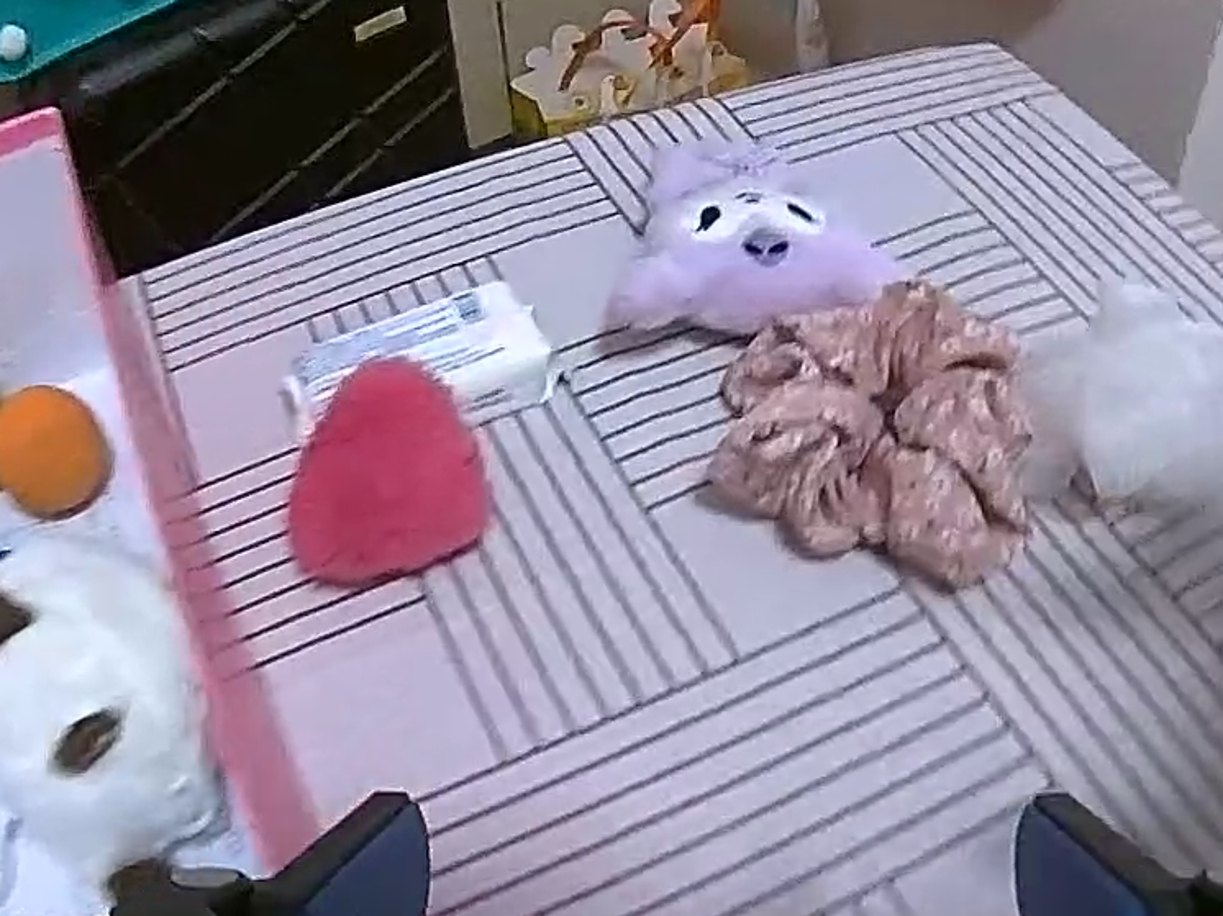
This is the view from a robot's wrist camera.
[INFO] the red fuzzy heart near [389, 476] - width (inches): 2
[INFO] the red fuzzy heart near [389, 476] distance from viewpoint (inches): 13
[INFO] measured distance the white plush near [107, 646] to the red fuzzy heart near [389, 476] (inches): 4
